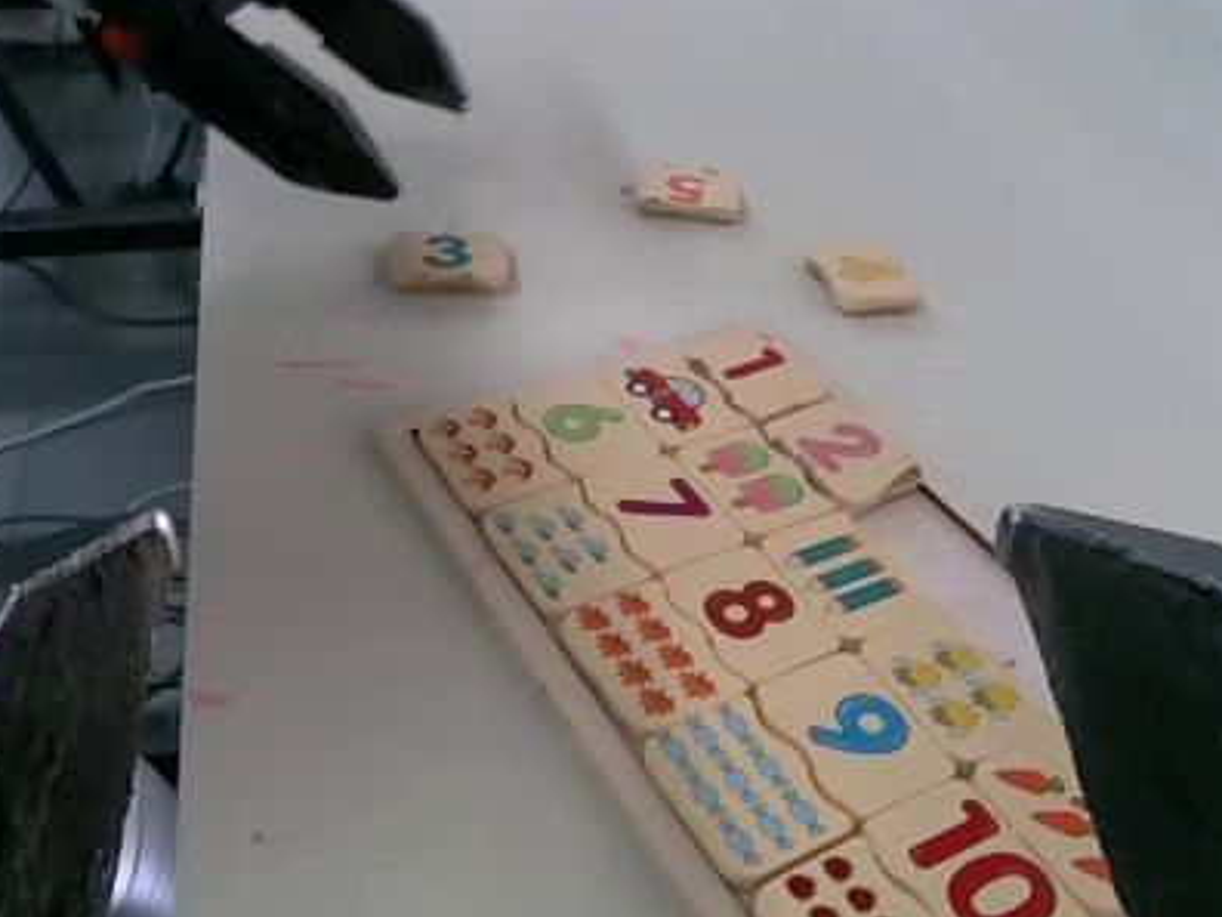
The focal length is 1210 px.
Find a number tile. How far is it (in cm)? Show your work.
Location: (729, 779)
Opposite edges: (690, 716), (793, 859)
Span in pixels = √((793 − 690)² + (859 − 716)²) = 176 px
True span ≈ 3.5 cm
Depth = focal length × true span ÷ span in pixels = 1210 × 3.5 ÷ 176 = 24.1 cm
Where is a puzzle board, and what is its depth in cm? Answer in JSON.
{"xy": [769, 631], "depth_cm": 26.6}
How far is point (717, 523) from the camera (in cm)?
29.2
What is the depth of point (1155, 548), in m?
0.08
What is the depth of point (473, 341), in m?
0.35
